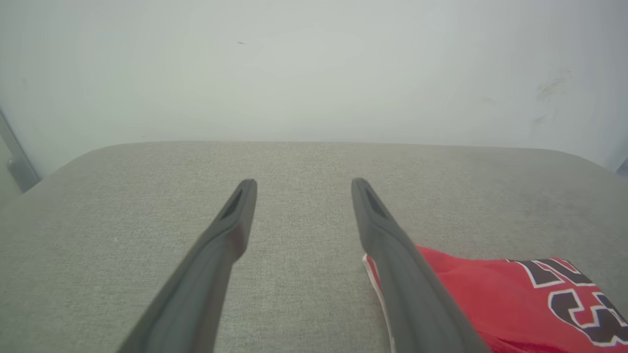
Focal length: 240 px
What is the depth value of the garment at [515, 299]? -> About 7.5 inches.
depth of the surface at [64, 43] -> About 19.8 inches.
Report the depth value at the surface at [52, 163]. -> About 25.3 inches.
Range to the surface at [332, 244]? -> About 10.0 inches.
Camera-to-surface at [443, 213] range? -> About 12.0 inches.
